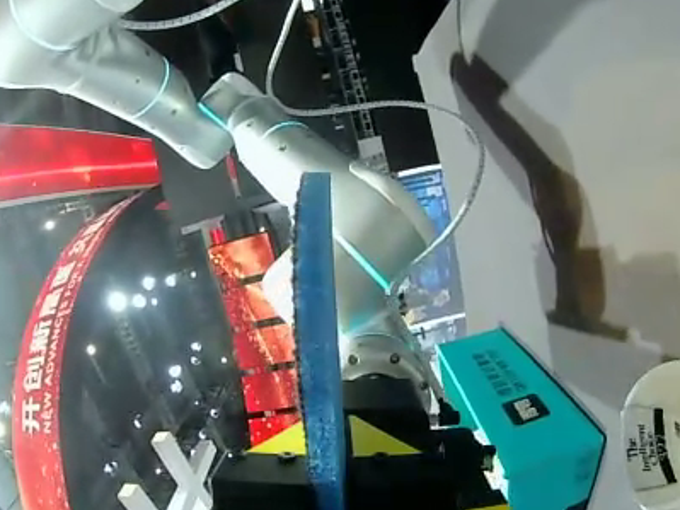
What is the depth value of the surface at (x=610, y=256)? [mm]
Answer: Somewhere near 290 mm.
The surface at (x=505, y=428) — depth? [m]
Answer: Maybe 0.388 m.
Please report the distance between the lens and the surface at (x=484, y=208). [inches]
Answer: Estimated at 25.0 in.
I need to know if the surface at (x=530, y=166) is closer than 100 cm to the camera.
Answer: Yes.
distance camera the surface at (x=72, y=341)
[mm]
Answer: I'd estimate 3469 mm.
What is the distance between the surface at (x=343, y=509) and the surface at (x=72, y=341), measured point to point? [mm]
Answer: Approximately 4846 mm.
